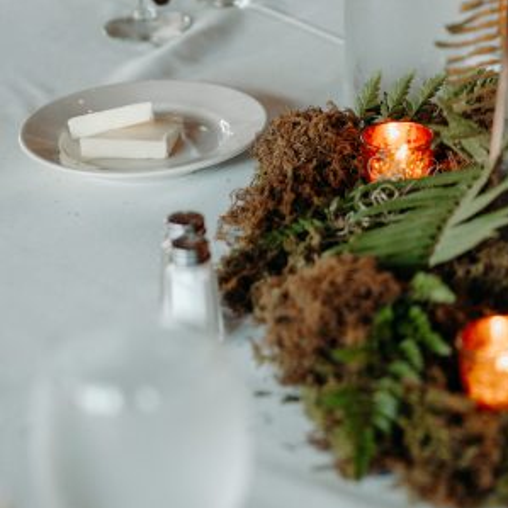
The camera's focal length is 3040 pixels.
(1) Figure out the length of the small white plate at (167,99). [feet]
Solution: Roughly 0.6 ft
(2) Quick one: depth of the small white plate at (167,99)? [feet]
Solution: Roughly 7.0 ft
